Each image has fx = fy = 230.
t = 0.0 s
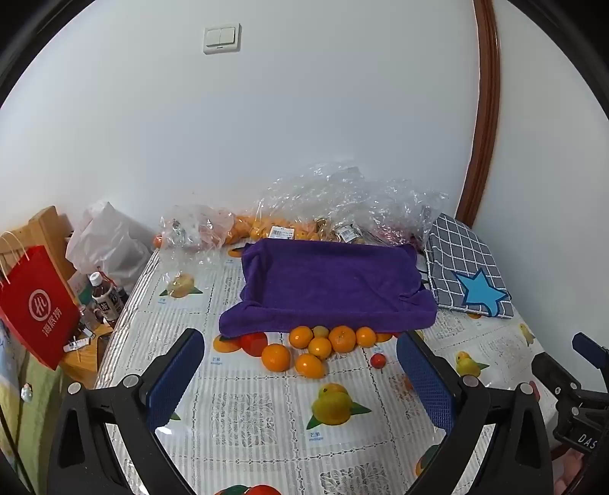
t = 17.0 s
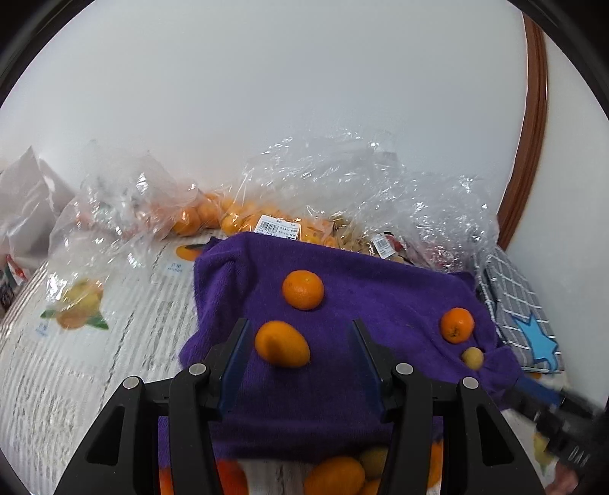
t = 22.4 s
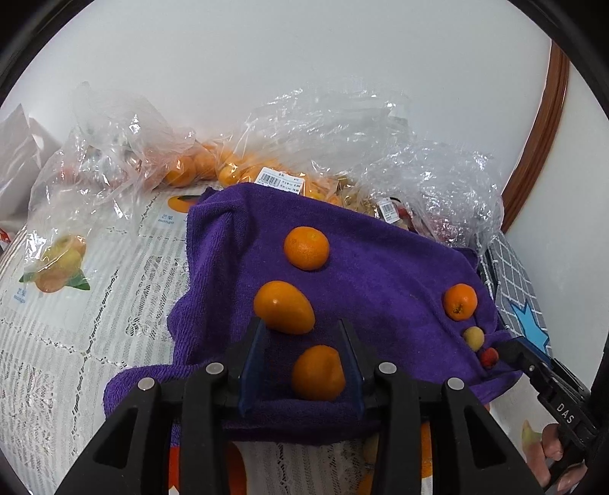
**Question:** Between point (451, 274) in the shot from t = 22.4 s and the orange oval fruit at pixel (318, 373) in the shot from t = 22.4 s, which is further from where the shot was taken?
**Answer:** point (451, 274) in the shot from t = 22.4 s

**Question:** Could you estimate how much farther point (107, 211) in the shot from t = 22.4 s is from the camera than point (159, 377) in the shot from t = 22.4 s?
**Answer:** 9.2 cm

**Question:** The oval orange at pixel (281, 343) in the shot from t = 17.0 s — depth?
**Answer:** 15.8 cm

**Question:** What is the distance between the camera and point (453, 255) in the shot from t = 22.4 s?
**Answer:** 29.0 cm

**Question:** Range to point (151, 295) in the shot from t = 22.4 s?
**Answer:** 14.4 cm

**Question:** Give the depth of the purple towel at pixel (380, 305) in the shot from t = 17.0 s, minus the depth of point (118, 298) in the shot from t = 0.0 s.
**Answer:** -15.1 cm

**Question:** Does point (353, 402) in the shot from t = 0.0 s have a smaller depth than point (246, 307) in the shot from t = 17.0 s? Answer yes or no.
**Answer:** no

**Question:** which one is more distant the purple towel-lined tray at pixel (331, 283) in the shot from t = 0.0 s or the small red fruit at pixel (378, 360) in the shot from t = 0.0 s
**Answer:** the purple towel-lined tray

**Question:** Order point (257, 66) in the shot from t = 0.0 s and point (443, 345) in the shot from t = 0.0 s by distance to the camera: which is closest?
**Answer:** point (443, 345) in the shot from t = 0.0 s

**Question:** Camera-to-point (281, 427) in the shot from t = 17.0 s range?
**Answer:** 10.1 cm

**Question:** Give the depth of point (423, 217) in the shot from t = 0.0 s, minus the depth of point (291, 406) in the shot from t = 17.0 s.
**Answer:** 36.3 cm

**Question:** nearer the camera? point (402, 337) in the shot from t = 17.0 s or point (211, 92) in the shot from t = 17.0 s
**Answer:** point (402, 337) in the shot from t = 17.0 s

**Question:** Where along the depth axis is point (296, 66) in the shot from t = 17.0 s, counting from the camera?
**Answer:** 28.0 cm

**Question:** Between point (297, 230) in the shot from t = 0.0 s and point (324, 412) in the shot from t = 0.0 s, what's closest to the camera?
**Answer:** point (324, 412) in the shot from t = 0.0 s

